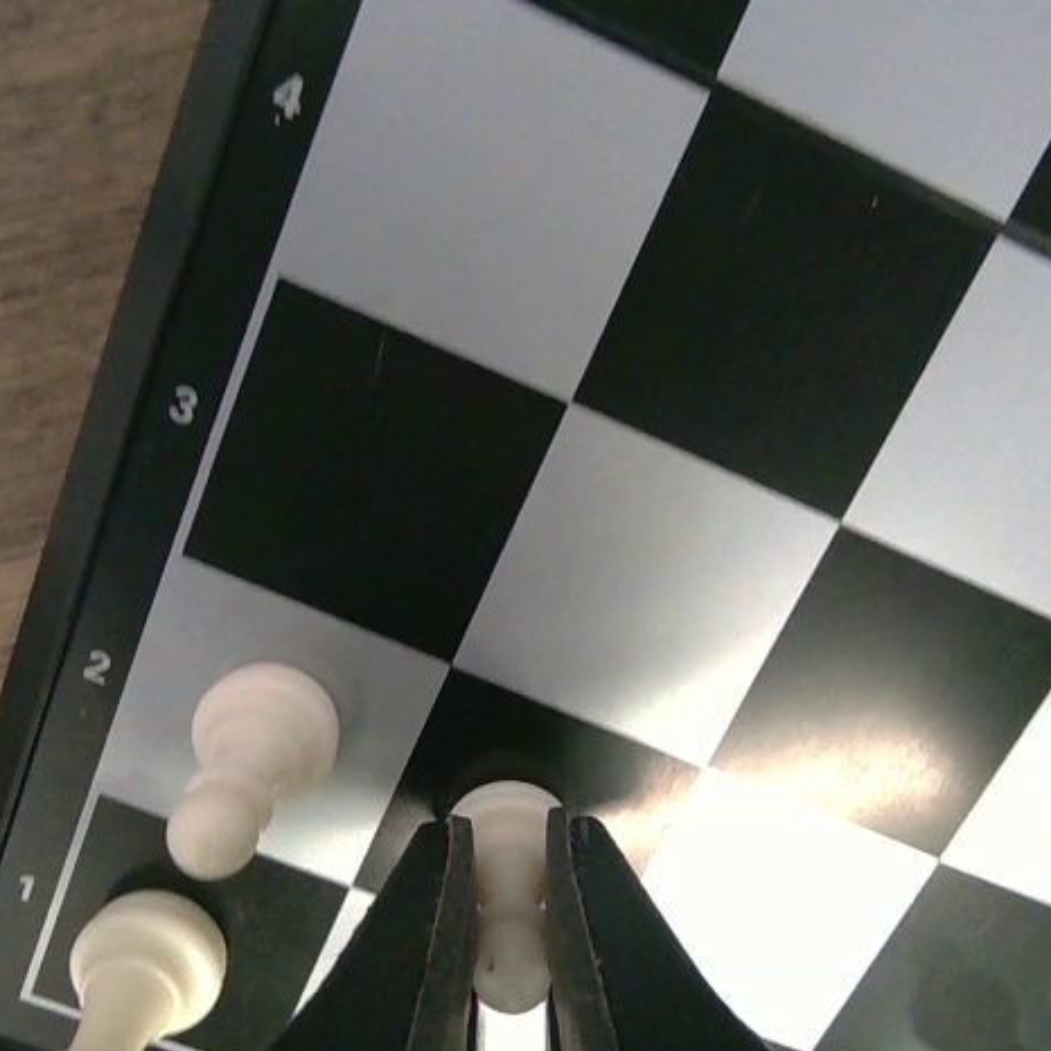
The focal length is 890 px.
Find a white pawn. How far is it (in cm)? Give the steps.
Pixel: (149, 959)
Endpoints: (70, 975), (200, 1021)
Apparent size = √((200 − 70)² + (1021 − 975)²) = 138 px
Physical size ≈ 1.6 cm
Distance = focal length × physical size / apparent size = 890 × 1.6 / 138 = 10.3 cm
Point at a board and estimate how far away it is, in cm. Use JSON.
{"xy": [686, 400], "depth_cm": 9.0}
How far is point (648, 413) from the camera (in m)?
0.090
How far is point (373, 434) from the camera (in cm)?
9.1
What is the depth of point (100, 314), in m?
0.104
